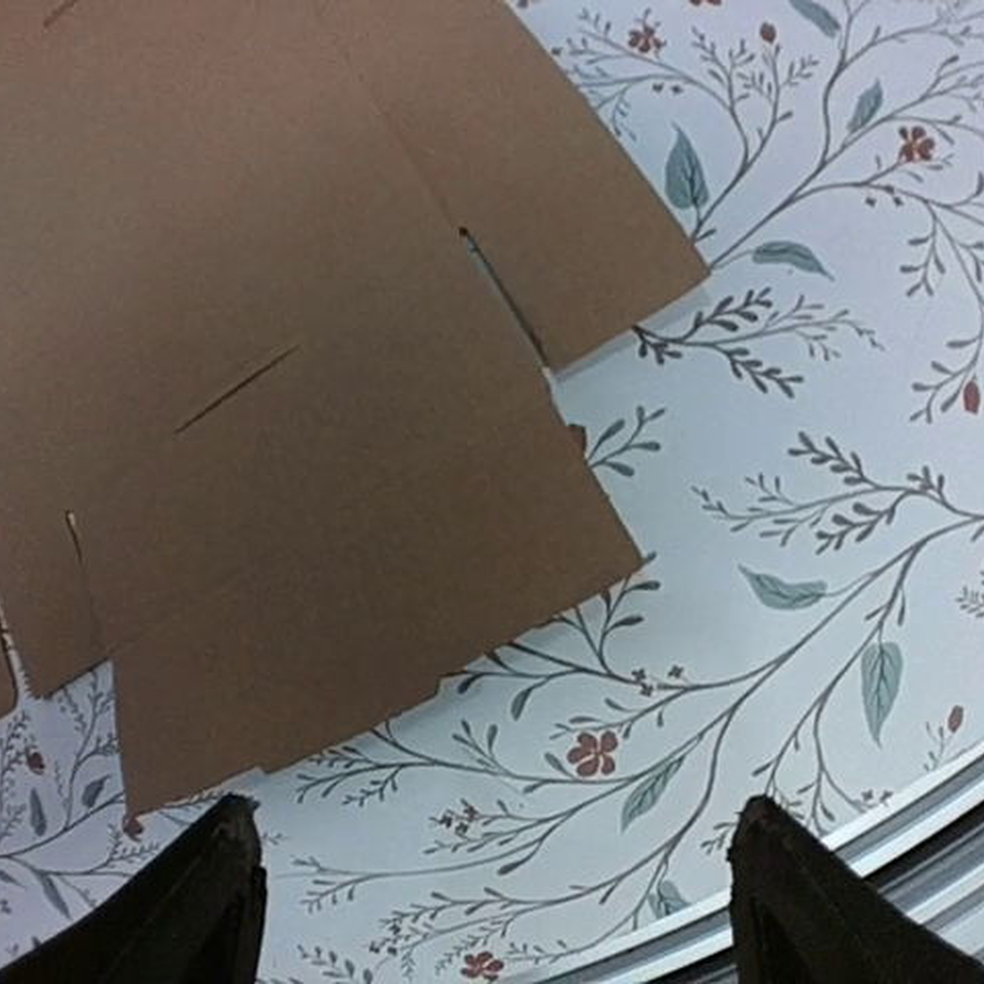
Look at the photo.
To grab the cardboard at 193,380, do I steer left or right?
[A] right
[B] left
B
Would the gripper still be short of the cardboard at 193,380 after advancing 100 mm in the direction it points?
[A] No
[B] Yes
B
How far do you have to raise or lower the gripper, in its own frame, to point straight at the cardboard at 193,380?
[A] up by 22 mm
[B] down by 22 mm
A
